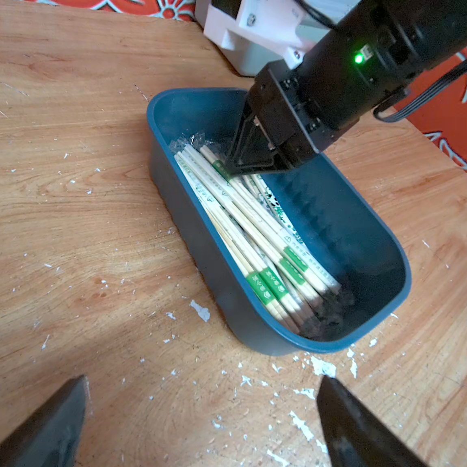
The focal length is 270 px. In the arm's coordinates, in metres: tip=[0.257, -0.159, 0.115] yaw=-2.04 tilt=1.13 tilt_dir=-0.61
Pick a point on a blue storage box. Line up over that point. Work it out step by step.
Blue storage box: pixel (350, 241)
Spot straight below the gripper: (153, 420)
Offset right in the image ≈ 0.173 m
Offset up in the image ≈ 0.140 m
Image right, in the arm's axes = (cos(yaw), sin(yaw)) = (cos(-2.04), sin(-2.04)) = (-0.452, -0.892)
Image up, in the arm's axes = (-sin(yaw), cos(yaw)) = (0.892, -0.452)
Move = offset right · image right + offset up · image up = 0.173 · (-0.452, -0.892) + 0.140 · (0.892, -0.452) = (0.047, -0.218) m
Target = tip + move = (0.257, -0.159) + (0.047, -0.218) = (0.304, -0.377) m
Distance to move = √(0.047² + (-0.218)²) = 0.223 m
Lined up before the move (within 0.02 m)? 0.223 ≥ 0.02, so no
